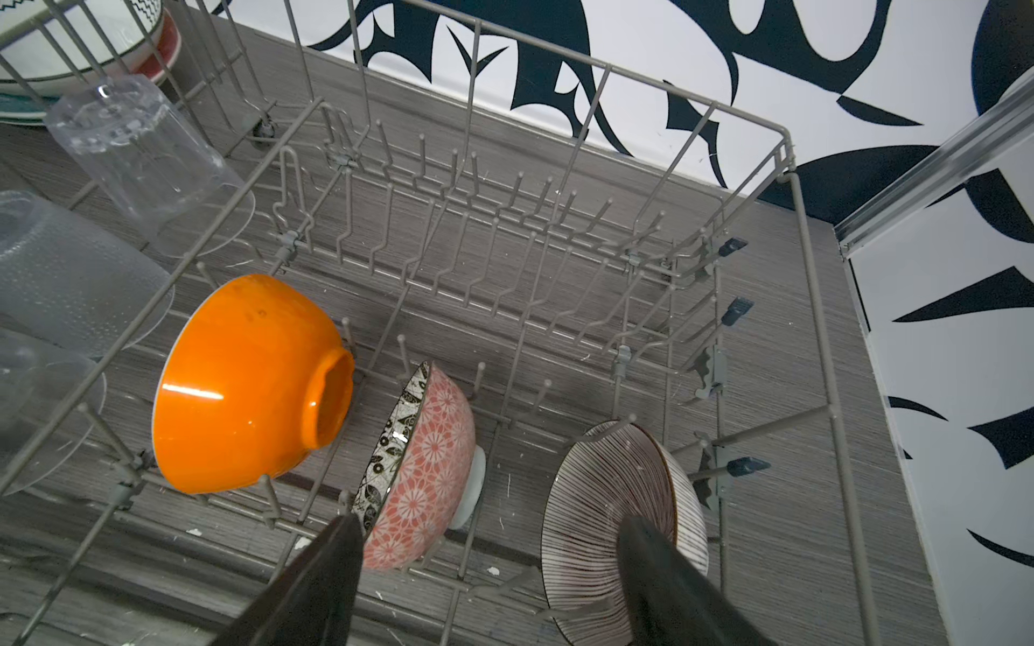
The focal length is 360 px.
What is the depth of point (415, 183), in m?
0.413
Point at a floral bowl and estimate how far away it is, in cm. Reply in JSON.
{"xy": [418, 469], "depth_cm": 16.6}
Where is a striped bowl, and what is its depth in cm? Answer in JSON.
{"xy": [619, 476], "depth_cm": 22.3}
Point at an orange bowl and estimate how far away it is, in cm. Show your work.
Position in the image: (253, 395)
Edges: (191, 317), (295, 465)
Size in pixels = √((295 - 191)² + (465 - 317)²) = 181 px
True size ≈ 8.4 cm
Depth = focal length × true size / size in pixels = 360 × 8.4 / 181 = 16.7 cm
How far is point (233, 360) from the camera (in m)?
0.165
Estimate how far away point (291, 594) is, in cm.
6.6
